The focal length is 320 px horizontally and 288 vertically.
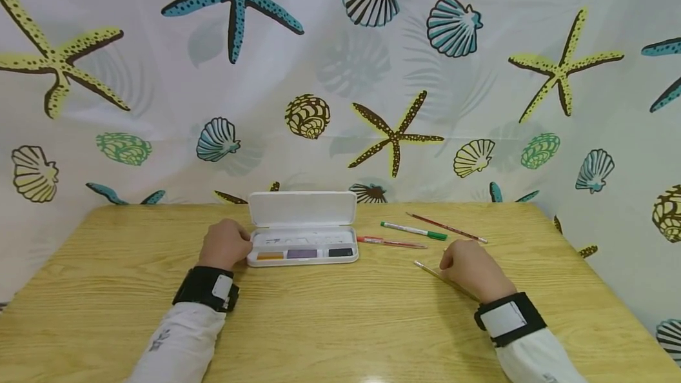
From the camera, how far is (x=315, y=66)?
53.1 centimetres

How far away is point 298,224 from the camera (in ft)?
2.143

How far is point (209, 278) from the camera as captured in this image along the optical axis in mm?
445

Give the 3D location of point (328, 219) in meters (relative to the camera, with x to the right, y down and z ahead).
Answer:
(-0.022, 0.062, 0.653)

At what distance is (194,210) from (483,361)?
622 mm

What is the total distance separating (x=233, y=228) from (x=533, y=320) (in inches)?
17.89

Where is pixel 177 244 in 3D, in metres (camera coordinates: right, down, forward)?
(-0.304, 0.109, 0.639)

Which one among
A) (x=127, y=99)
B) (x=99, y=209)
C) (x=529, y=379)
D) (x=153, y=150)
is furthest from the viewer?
(x=99, y=209)

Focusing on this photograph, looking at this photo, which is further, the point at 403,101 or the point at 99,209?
the point at 99,209

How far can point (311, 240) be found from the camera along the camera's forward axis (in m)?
0.643

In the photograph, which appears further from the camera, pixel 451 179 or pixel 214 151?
pixel 451 179

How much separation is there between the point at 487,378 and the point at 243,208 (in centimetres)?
56.2

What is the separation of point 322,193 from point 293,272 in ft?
0.543

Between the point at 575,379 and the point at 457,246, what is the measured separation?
0.719 ft

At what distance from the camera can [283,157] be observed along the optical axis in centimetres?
65.5

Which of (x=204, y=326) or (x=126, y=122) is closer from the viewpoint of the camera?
(x=204, y=326)

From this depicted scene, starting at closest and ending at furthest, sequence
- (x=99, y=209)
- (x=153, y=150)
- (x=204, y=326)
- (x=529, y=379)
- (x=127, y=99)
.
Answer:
(x=529, y=379) → (x=204, y=326) → (x=127, y=99) → (x=153, y=150) → (x=99, y=209)

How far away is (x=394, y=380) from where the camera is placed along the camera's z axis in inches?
17.55

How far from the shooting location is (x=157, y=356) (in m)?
0.385

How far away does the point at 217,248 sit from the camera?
493mm

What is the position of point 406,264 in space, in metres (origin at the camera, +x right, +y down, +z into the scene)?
(0.123, 0.150, 0.602)

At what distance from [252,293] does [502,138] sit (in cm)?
58.0

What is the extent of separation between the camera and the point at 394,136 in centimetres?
63.0
